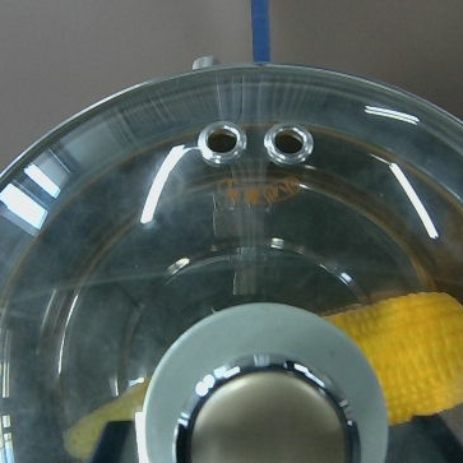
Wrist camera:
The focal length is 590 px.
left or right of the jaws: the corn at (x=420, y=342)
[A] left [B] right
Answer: B
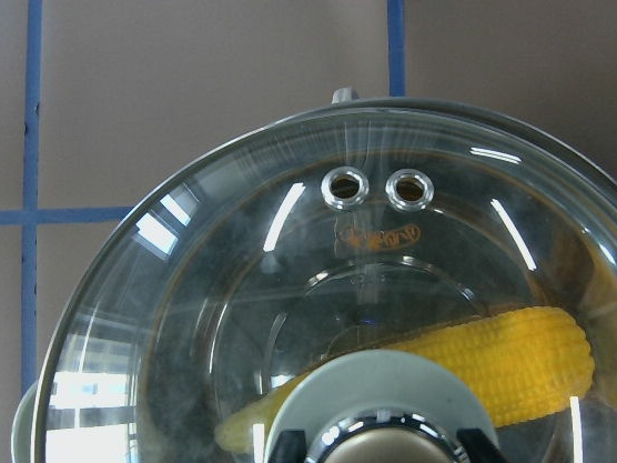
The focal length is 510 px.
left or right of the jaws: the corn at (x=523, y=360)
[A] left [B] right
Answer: B
